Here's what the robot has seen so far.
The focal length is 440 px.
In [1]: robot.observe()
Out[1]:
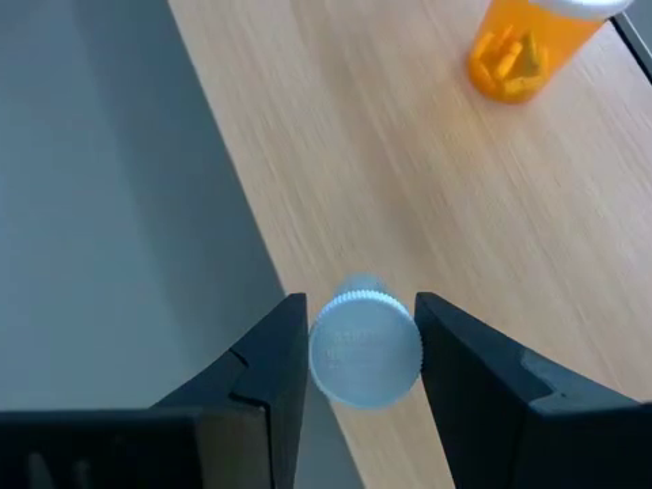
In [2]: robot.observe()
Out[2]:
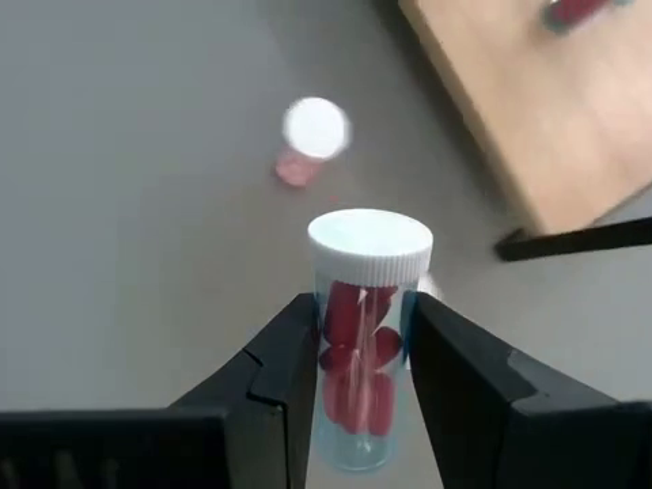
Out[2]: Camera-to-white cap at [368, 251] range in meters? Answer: 0.090 m
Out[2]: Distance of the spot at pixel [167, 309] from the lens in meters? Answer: 0.214 m
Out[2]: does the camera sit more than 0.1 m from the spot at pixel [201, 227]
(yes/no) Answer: Yes
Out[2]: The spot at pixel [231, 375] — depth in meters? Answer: 0.066 m
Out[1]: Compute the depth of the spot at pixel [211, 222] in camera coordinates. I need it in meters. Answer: 0.236 m
